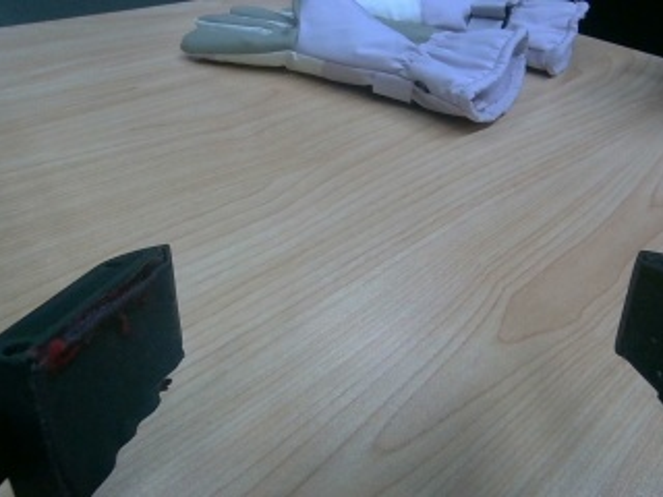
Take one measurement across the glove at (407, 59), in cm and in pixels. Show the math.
Real span: about 24.0 cm
Edges: (197, 24), (522, 79)
Apparent span = sqrt((522 - 197)^2 + (79 - 24)^2) = 330 px
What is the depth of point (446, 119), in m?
0.286
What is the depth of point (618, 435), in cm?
13.2
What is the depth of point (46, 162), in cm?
22.8
